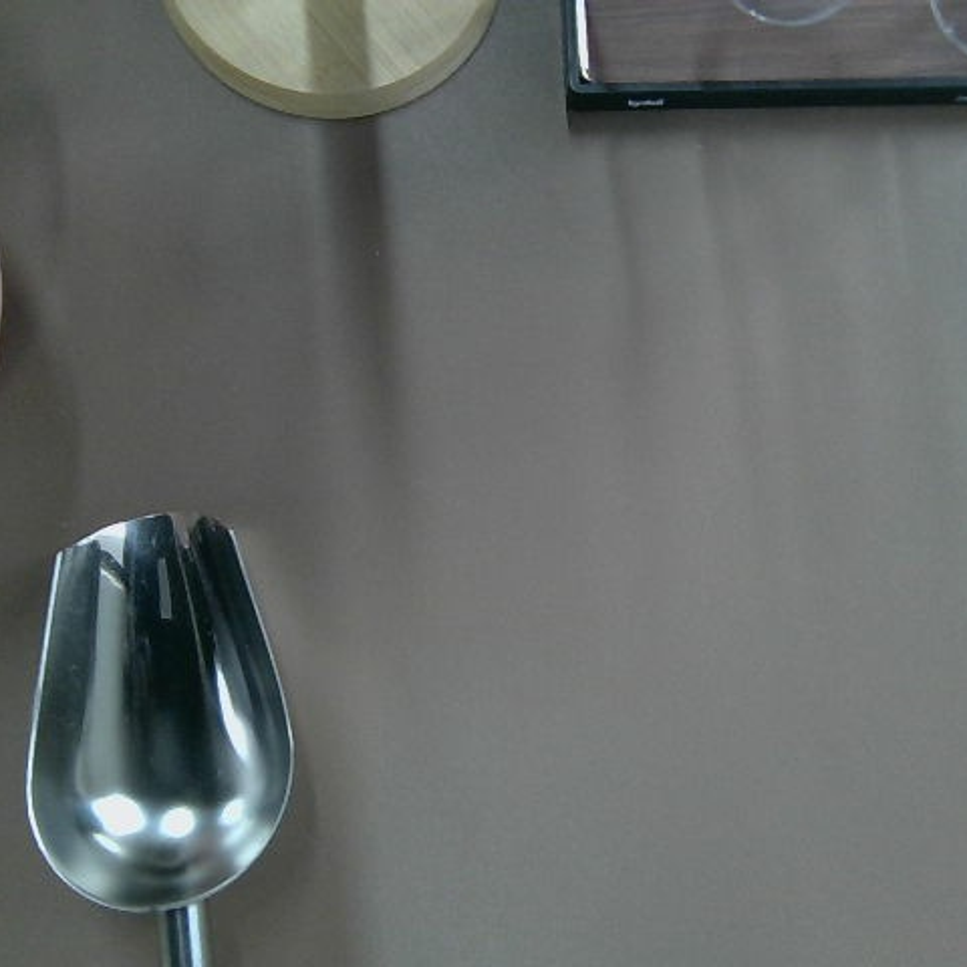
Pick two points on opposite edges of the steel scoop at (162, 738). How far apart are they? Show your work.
Actual span ~ 14.6 cm
Endpoints: (146, 913), (184, 518)
Span in the image = sqrt((184 - 146)**2 + (913 - 518)**2) = 397 px
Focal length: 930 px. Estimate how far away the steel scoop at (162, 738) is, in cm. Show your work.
Depth = focal length * actual span / span in the image = 930 * 14.6 / 397 = 34.2 cm
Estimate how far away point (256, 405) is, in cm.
39.2
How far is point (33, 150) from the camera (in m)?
0.395
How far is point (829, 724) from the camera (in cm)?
39.4
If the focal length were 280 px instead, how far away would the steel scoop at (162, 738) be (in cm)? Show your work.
Depth = focal length * actual span / span in the image = 280 * 14.6 / 397 = 10.3 cm
